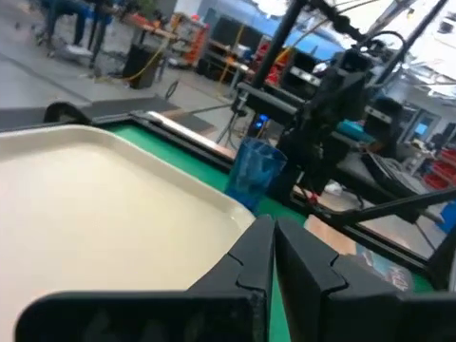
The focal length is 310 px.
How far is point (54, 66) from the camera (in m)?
3.779
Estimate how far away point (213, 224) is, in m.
0.466
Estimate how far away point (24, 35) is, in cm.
437.0
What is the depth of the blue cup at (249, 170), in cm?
55.0
